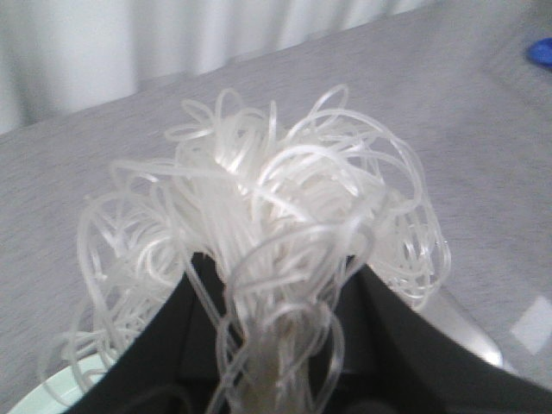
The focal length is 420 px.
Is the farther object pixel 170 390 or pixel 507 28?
pixel 507 28

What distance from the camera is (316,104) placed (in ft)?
1.77

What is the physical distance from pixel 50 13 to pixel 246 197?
39.6cm

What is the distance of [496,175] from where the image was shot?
0.53 meters

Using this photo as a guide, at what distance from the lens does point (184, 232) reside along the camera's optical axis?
0.347 ft

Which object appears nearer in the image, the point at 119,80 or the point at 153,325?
the point at 153,325

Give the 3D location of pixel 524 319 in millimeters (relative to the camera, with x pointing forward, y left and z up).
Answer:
(410, -239, -127)

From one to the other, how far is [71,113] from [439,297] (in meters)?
0.43

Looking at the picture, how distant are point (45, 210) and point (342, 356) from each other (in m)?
0.38

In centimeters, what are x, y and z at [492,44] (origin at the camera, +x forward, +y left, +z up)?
(74.1, -37.4, 24.9)

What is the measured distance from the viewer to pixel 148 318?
0.17 meters

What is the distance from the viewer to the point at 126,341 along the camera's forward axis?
0.18m

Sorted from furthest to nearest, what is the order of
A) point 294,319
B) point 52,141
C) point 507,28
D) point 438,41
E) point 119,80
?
point 507,28
point 438,41
point 119,80
point 52,141
point 294,319

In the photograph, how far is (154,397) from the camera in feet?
0.21

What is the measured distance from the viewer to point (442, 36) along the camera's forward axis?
726 millimetres

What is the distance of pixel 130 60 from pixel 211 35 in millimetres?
108

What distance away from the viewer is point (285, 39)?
61.6 cm

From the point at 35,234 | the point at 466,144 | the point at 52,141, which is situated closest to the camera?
the point at 35,234

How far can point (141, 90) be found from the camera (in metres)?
0.52

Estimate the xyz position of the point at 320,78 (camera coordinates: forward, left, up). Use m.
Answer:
(0.593, -0.061, 0.152)

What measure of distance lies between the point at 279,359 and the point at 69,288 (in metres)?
0.32

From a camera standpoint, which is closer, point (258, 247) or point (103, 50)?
point (258, 247)

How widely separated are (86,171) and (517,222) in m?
0.47
